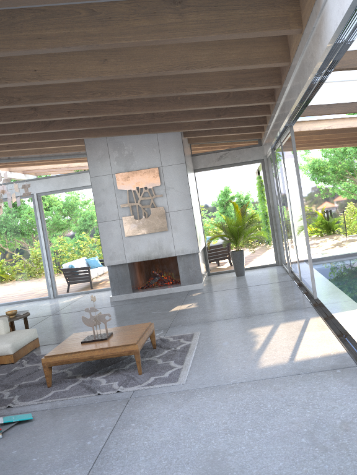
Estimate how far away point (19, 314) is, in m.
8.752
